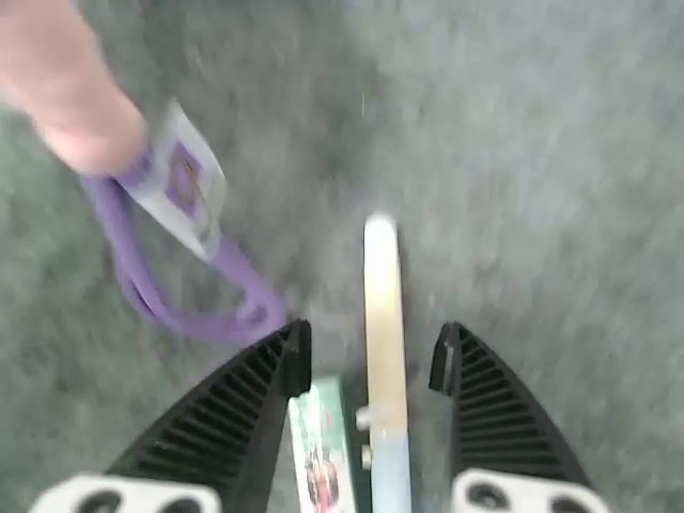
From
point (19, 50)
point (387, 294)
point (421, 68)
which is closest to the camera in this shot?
point (19, 50)

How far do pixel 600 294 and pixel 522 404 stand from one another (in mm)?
88

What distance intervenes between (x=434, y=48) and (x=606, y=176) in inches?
3.23

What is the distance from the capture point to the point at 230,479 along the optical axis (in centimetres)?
8.1

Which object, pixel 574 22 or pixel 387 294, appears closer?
pixel 387 294

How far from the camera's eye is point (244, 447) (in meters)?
0.09

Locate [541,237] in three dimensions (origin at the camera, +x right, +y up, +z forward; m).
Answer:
(0.067, 0.007, 0.172)

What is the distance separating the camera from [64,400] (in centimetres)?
16.4

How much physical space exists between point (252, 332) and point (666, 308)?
0.466 ft

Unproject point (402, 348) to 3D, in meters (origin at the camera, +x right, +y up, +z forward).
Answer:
(0.017, -0.030, 0.159)

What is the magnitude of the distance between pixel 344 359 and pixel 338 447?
0.095ft

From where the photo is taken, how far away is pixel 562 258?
170 millimetres

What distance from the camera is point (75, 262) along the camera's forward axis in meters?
0.17

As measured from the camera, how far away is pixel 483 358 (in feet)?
0.37

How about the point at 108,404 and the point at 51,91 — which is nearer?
the point at 51,91

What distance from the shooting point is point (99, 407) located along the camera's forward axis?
163 millimetres

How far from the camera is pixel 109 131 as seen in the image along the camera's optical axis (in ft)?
0.30

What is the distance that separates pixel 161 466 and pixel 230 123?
13.8cm

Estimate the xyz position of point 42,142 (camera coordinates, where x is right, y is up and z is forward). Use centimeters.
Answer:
(-11.9, 4.4, 18.6)

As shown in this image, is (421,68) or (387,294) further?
(421,68)

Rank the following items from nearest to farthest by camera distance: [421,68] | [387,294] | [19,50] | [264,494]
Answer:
1. [19,50]
2. [264,494]
3. [387,294]
4. [421,68]

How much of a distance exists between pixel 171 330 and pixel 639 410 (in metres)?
0.16

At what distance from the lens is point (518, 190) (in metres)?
0.18
